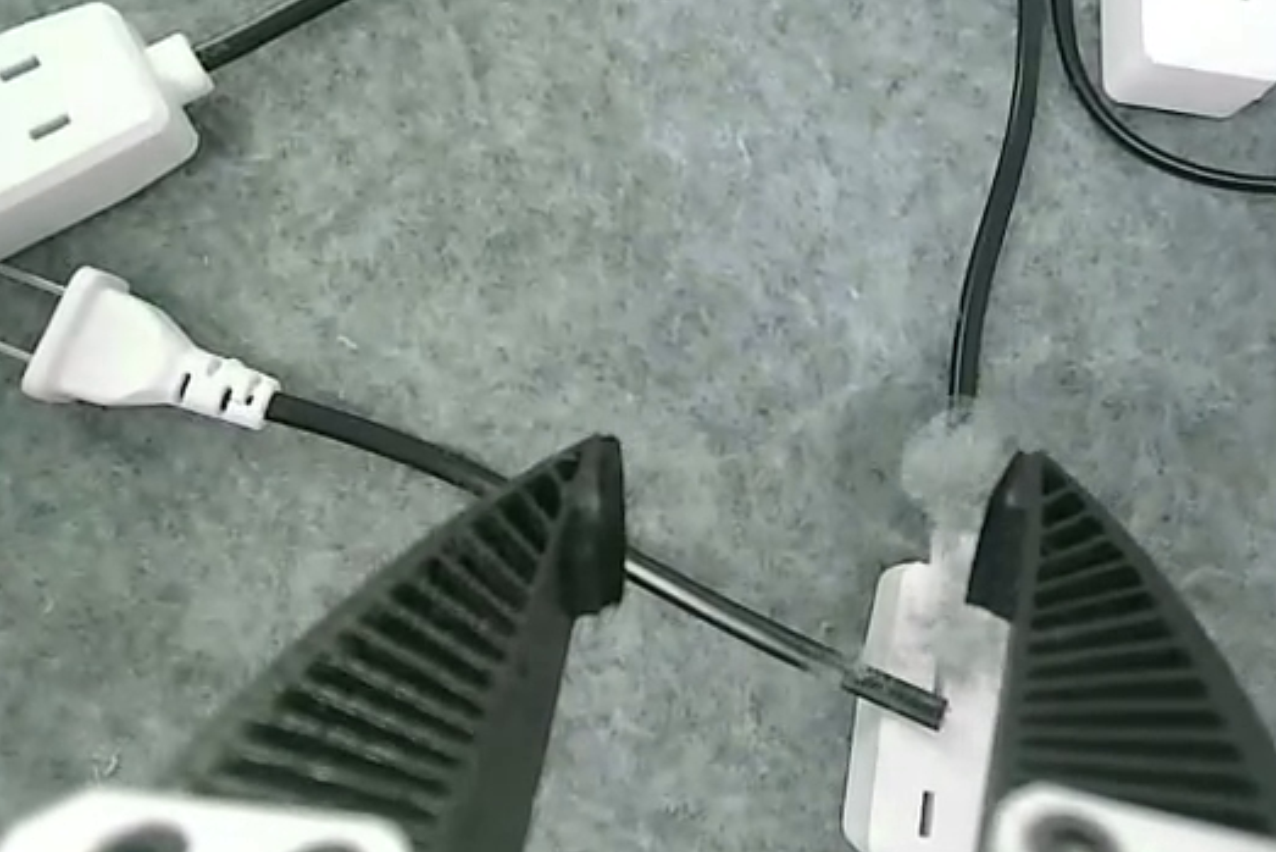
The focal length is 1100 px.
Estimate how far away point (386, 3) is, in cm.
21.8
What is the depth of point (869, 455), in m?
0.210
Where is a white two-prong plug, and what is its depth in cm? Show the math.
Pixel: (111, 352)
Opposite edges: (116, 405), (131, 292)
Size in the image = √((131 − 116)² + (405 − 292)²) = 114 px
True size ≈ 2.0 cm
Depth = focal length × true size ÷ size in the image = 1100 × 2.0 ÷ 114 = 19.3 cm
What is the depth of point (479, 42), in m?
0.219
